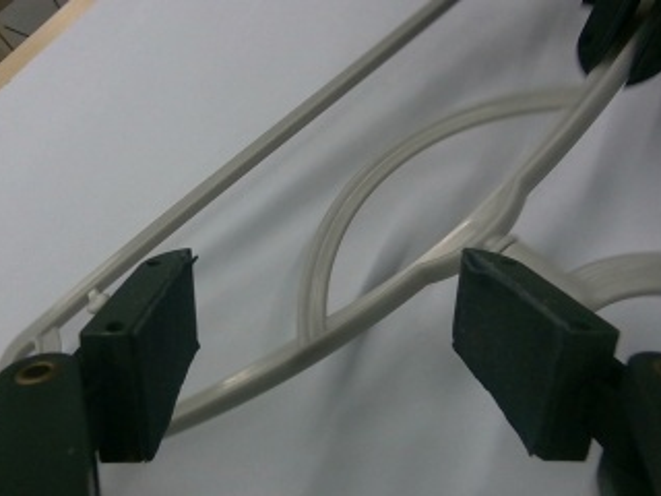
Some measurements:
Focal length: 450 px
<question>Quick one: depth of point (x=191, y=178)?
A) 237 millimetres B) 109 millimetres C) 518 millimetres</question>
<answer>A</answer>
<question>Depth reading at point (x=391, y=246)?
A) 191 millimetres B) 123 millimetres</question>
<answer>A</answer>
<question>Point (x=60, y=242) — depth?
A) 232 millimetres B) 155 millimetres</question>
<answer>A</answer>
<question>Please compute the straight-line distance between point (x=191, y=461) and point (x=60, y=242).
A) 90 millimetres B) 146 millimetres</question>
<answer>B</answer>
<question>Estimate the camera's range to point (x=191, y=461).
A) 101 millimetres B) 159 millimetres</question>
<answer>B</answer>
<question>Looking at this photo, would you say point (x=232, y=83) is nearer to the camera than point (x=145, y=40)?
A) No B) Yes</question>
<answer>B</answer>
